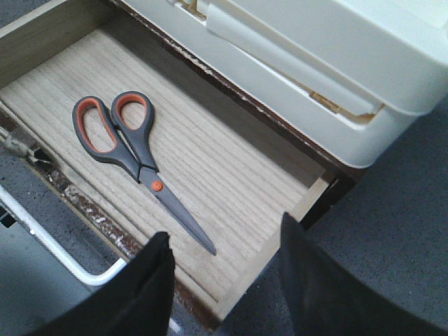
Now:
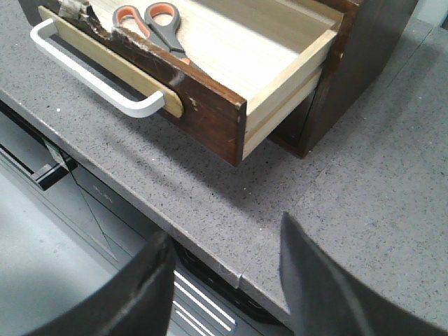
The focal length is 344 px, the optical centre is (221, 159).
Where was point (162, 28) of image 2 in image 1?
[132, 133]
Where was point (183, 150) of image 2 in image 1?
hidden
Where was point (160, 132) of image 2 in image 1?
hidden
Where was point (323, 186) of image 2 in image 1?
hidden
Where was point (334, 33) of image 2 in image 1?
[326, 184]
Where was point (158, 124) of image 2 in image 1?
hidden
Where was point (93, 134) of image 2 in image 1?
[55, 217]
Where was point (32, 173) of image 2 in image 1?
out of view
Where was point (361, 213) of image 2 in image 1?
hidden
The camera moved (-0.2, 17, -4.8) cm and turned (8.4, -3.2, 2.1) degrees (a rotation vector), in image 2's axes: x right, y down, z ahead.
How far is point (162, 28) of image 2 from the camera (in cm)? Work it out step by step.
In image 1: (132, 133)
Lens distortion: small
Corrected for the turn = (132, 133) rotated by (-8.4, 3.2, -2.1) degrees = (152, 186)
Parallax in y = 186 - 28 = 158 px
Pixels from centre = 186 - 159 = 27 px
Depth = (focal length * move down - pixels from centre * move ahead) / parallax = (344 * 17 - 27 * (-4.8)) / 158 = (5848 - (-129.6)) / 158 = 5977.6 / 158 = 37.8 cm
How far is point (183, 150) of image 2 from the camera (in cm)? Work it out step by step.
In image 1: hidden, so can't triangulate
Depth ≈ 44.8 cm
